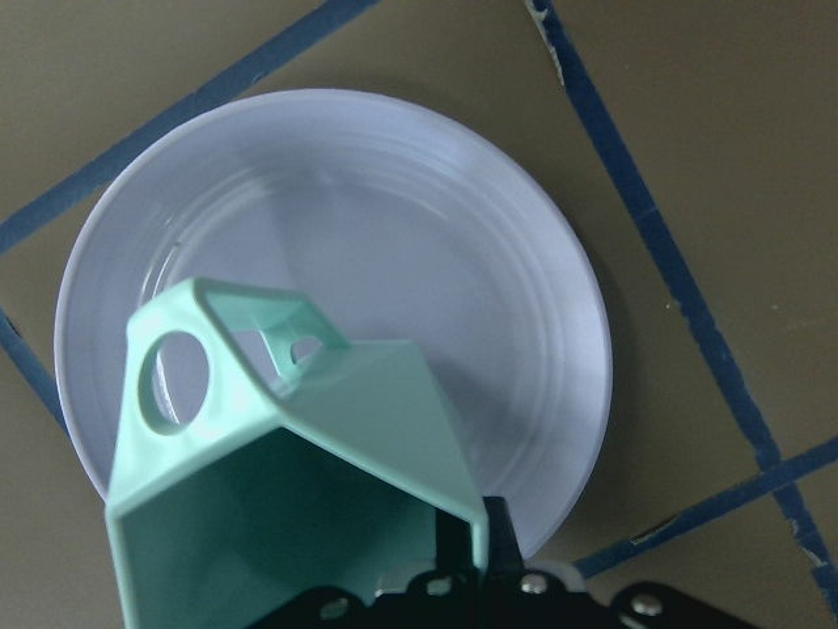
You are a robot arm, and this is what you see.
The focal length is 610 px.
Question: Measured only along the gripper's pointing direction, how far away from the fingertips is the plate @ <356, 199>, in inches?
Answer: Roughly 2.9 in.

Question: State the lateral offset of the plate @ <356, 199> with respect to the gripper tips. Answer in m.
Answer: Looks like 0.037 m left.

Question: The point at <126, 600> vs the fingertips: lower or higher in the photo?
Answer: The point at <126, 600> is lower in the photo.

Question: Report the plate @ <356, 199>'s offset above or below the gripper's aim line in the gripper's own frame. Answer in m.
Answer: You'd move 0.093 m up.

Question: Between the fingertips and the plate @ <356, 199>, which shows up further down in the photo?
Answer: The fingertips are further down in the photo.

